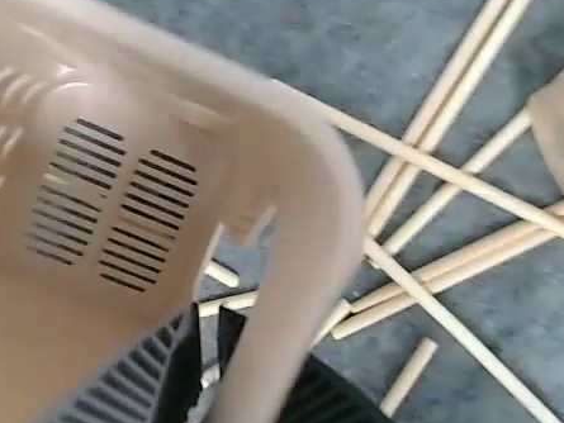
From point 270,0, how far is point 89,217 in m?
0.121

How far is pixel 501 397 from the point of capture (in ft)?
0.778

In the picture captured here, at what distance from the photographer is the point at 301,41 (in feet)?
0.738

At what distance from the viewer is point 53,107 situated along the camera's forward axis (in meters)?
0.245

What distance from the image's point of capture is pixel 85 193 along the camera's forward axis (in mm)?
251

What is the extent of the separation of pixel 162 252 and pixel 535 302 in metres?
0.156

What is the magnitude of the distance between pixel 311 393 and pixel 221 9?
0.564ft

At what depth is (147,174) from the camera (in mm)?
249

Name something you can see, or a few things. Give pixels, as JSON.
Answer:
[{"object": "basket", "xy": [273, 175]}]

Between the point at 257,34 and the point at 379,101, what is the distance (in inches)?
2.14

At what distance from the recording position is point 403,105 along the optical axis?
224 millimetres

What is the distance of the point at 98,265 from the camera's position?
0.256 meters

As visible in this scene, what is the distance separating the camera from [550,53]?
0.219 metres

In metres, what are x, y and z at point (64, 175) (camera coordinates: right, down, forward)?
(-0.097, -0.016, 0.251)

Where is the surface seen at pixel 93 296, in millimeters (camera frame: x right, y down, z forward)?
(-86, 39, 257)
